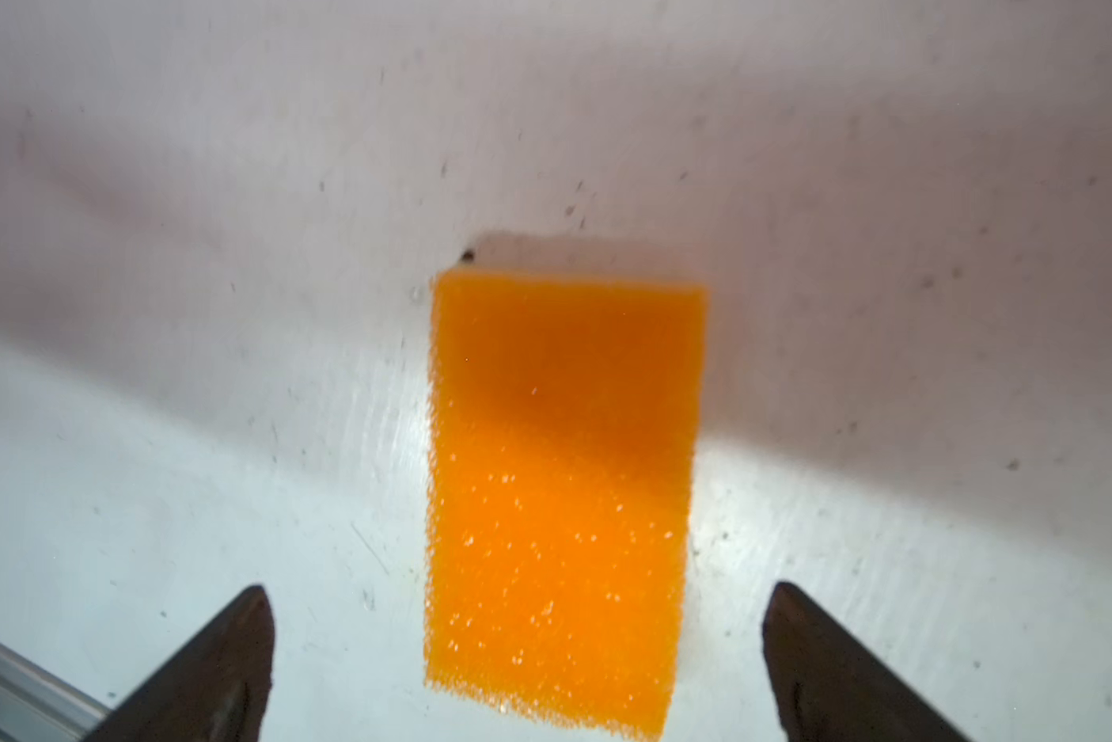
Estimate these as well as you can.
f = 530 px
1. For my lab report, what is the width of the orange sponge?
It's about 6.9 cm across.
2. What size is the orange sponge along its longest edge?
11.7 cm or so.
